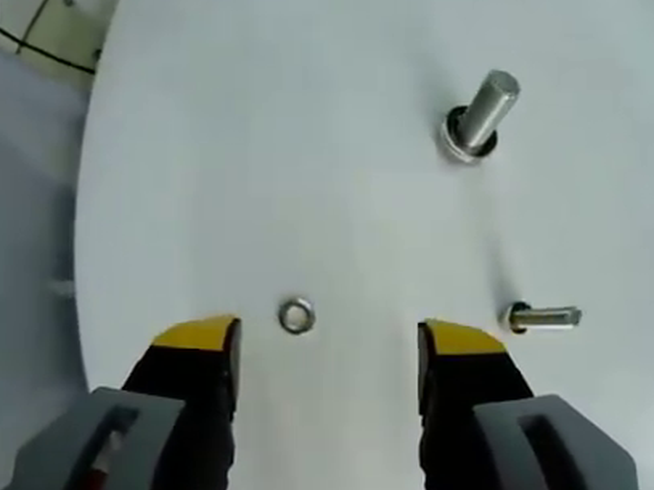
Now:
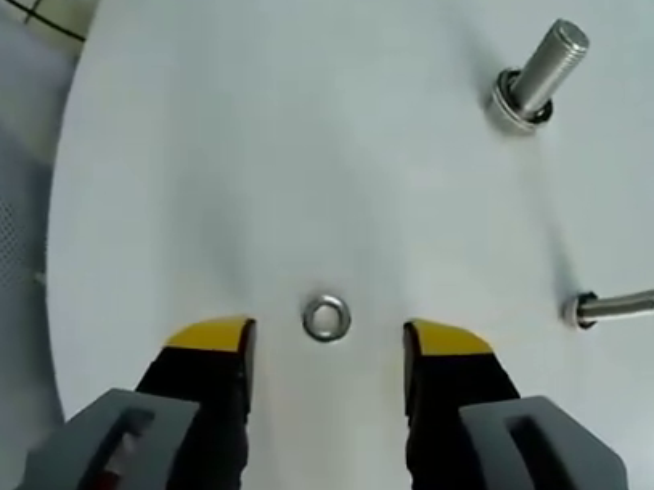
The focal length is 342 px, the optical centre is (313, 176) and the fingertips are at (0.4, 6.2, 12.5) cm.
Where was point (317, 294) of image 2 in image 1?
[292, 297]
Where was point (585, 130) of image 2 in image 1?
[537, 154]
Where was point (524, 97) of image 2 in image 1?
[467, 135]
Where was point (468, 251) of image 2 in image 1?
[415, 265]
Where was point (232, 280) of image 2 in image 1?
[225, 286]
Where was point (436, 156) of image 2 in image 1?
[389, 186]
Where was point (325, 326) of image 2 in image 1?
[296, 321]
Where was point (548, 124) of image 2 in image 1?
[493, 154]
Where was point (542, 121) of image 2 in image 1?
[485, 153]
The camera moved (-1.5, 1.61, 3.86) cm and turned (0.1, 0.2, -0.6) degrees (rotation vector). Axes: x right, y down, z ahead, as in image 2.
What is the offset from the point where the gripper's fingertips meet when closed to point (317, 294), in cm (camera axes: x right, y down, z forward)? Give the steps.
In image 1: (292, 297)
Lens distortion: too large to triangulate
Depth by eye ≈ 13.2 cm
Right of the camera ≈ 0.2 cm
Down from the camera ≈ 4.8 cm
From the fingertips = (right, down, depth) − fingertips = (0.2, 4.8, 13.2) − (0.4, 6.2, 12.5) = (-0.2, -1.4, 0.7) cm
Would closing now pinch that exact spot? maybe
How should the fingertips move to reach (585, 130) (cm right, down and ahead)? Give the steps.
In image 1: (537, 154)
Lens distortion: too large to triangulate
Depth by eye ≈ 15.8 cm
Right of the camera ≈ 16.6 cm
Down from the camera ≈ -2.8 cm
From the fingertips = (right, down, depth) − fingertips = (16.6, -2.8, 15.8) − (0.4, 6.2, 12.5) = (16.2, -9.0, 3.3) cm
Would closing now pinch that exact spot? no
